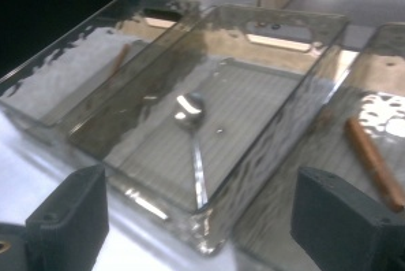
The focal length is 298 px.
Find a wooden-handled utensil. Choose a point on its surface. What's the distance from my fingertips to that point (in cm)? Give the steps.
Where the fingertips would meet: at (196, 181), depth ≈ 11.2 cm
Wooden-handled utensil: at (375, 163), depth ≈ 24.8 cm
Ahead = object depth - fingertip depth = 24.8 - 11.2 = 13.6 cm
Right of the fingertips ≈ 16.2 cm
Down from the fingertips ≈ -0.7 cm
Total distance = √(ahead² + right² + down²) = √(13.6² + 16.2² + (-0.7)²) = 21.2 cm
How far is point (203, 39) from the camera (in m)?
0.37
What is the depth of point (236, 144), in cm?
31.7
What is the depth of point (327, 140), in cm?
28.1
